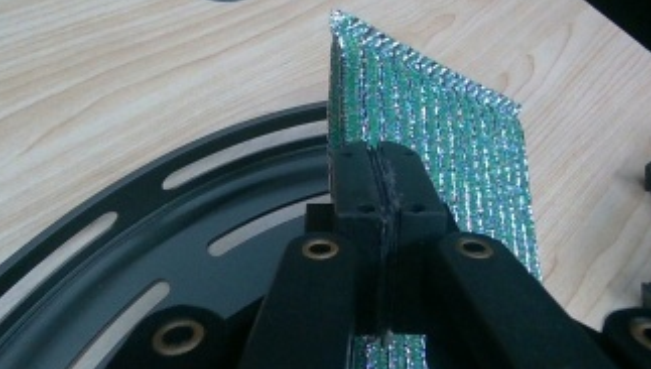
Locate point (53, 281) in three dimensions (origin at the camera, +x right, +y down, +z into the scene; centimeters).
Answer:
(-10.4, 3.7, 16.9)

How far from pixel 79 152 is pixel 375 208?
0.172m

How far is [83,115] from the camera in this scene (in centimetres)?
21.1

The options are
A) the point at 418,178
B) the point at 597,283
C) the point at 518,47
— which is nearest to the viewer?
the point at 418,178

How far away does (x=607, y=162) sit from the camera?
271mm

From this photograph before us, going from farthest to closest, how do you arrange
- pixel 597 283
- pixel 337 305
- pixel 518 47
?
1. pixel 518 47
2. pixel 597 283
3. pixel 337 305

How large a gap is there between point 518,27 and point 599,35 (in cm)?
7.3

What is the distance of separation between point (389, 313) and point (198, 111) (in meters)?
0.172

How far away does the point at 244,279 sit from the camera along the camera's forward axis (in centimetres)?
19.1

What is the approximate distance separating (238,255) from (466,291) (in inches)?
5.69

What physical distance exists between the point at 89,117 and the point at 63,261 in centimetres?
7.5

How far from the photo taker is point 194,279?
0.610 ft

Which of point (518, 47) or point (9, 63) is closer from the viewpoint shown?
point (9, 63)

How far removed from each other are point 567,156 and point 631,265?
70 mm

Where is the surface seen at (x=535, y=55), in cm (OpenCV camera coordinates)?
(14.9, -9.2, 30.4)

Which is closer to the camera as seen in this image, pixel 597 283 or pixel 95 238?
pixel 95 238

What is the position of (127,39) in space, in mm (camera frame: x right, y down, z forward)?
(-108, -80, 237)

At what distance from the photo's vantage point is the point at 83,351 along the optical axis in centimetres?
16.6

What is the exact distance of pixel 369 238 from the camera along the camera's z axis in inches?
3.21

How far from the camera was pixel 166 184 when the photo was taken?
7.24 inches

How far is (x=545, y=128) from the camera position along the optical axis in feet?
0.895

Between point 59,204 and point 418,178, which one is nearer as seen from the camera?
point 418,178

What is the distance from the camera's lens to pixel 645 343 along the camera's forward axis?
56 millimetres
